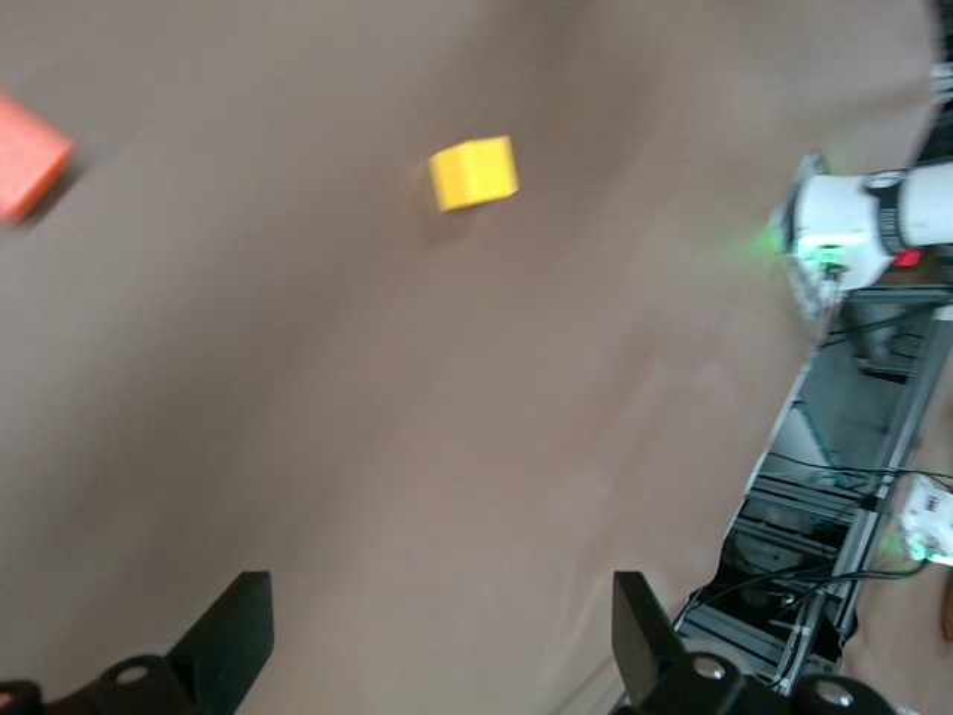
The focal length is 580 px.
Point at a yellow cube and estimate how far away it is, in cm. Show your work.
Location: (474, 173)
Edges: (432, 182), (514, 164)
Span in the image = sqrt((514 - 432)^2 + (182 - 164)^2) = 84 px
True span ≈ 7.7 cm
Depth = focal length * true span / span in the image = 580 * 7.7 / 84 = 53.2 cm
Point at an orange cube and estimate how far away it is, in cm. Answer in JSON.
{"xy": [27, 154], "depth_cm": 32.4}
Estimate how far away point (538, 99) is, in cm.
59.7
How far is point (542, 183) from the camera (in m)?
0.608
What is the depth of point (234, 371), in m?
0.438
